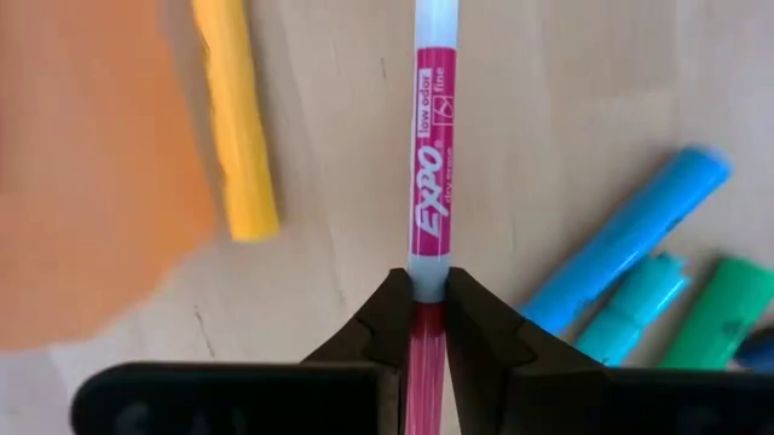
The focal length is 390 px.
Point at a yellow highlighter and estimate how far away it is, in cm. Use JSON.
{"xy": [237, 131], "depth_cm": 14.0}
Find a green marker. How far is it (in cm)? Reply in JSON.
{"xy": [734, 297], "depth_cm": 14.6}
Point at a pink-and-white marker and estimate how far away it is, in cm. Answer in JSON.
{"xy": [433, 30], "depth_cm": 8.9}
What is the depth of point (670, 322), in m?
0.162
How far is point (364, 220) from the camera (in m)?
0.158
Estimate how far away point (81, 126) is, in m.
0.155
